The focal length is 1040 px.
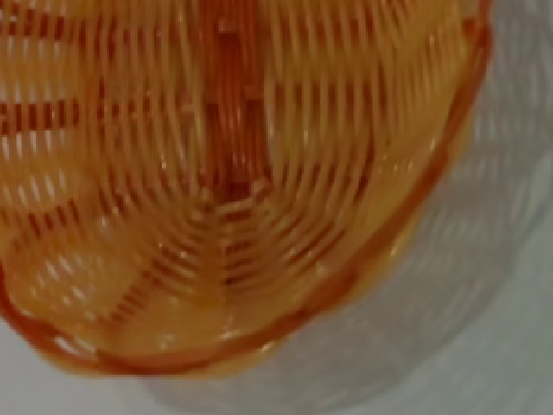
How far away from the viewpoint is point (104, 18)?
0.921 ft

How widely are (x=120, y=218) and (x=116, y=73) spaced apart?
4.1 centimetres

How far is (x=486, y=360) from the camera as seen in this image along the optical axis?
0.24 meters

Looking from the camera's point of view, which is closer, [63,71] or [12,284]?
[12,284]

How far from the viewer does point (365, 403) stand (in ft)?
0.81

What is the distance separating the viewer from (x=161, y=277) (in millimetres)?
248

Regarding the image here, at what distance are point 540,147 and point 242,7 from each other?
0.276ft

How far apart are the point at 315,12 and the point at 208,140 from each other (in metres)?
0.04

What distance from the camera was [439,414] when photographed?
9.47 inches

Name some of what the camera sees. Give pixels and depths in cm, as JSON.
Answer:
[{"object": "yellow basket", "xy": [204, 87], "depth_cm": 26.6}]

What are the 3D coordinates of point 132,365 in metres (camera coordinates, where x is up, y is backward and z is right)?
(-0.032, -0.213, -0.029)

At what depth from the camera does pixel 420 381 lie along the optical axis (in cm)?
24.5

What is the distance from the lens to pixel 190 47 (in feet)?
0.89

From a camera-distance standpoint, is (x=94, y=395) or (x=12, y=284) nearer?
(x=12, y=284)

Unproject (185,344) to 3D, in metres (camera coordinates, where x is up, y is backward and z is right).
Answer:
(-0.030, -0.231, -0.020)

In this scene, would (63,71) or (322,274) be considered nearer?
(322,274)

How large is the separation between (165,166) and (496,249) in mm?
84

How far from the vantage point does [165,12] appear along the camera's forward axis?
27.8cm
